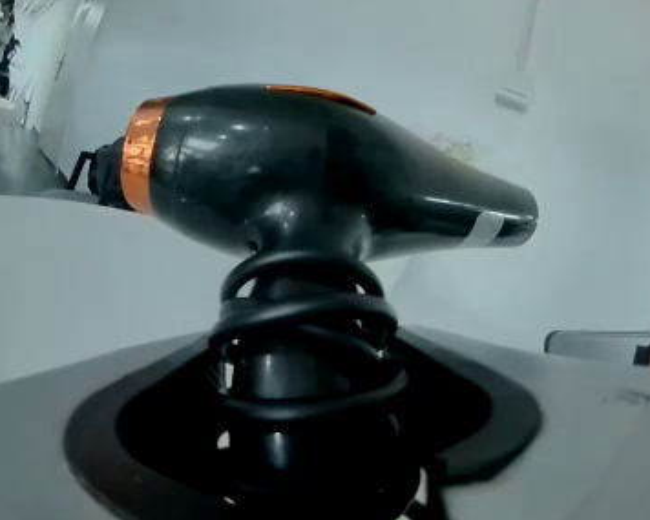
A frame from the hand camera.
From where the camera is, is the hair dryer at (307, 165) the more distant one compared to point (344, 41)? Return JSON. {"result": false}
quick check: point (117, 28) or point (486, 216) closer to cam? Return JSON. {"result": "point (486, 216)"}
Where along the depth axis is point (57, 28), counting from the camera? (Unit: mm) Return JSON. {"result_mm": 1698}
